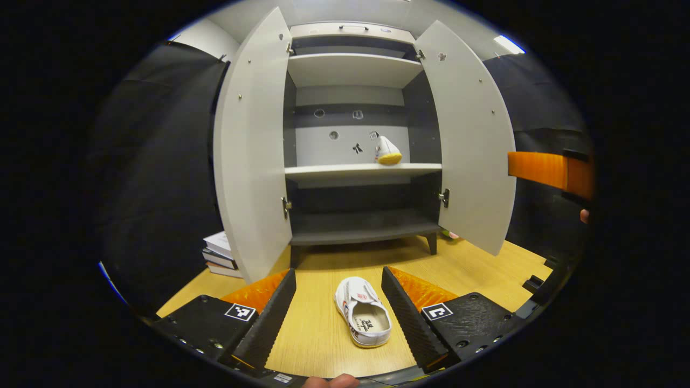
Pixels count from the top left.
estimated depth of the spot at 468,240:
34 cm
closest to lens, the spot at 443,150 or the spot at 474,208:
the spot at 474,208
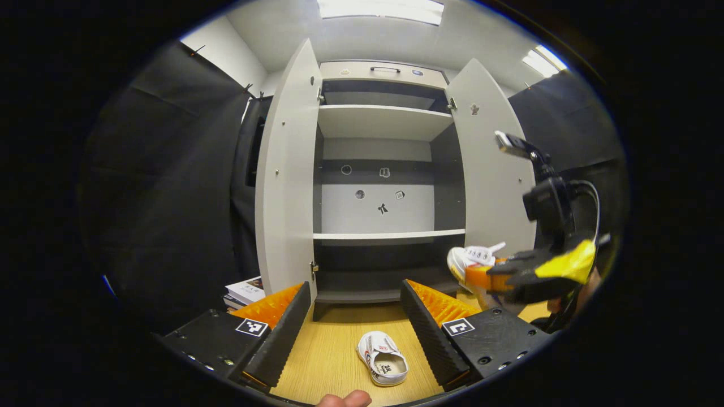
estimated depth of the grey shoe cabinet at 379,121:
60 cm
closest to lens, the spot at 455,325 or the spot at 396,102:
the spot at 455,325
